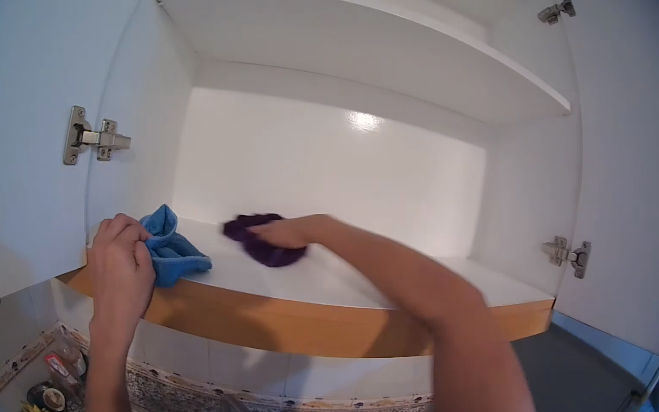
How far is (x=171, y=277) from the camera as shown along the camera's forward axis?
0.220 meters

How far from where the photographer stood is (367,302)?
0.262 meters

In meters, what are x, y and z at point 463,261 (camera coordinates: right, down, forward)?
(0.333, 0.139, 0.578)

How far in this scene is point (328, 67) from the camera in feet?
1.520

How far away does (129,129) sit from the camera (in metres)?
0.401

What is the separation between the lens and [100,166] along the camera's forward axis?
225mm

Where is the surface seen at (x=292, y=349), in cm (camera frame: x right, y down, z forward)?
(-4.1, 16.4, 26.5)

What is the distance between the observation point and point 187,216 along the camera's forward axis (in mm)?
477

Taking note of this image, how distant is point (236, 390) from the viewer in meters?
0.556

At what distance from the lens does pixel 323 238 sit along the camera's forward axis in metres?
0.340

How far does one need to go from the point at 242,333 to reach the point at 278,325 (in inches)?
1.71

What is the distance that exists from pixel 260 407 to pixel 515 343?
2.155ft

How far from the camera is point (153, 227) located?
0.270m

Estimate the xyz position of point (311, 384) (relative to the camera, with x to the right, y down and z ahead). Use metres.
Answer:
(-0.042, 0.481, 0.587)
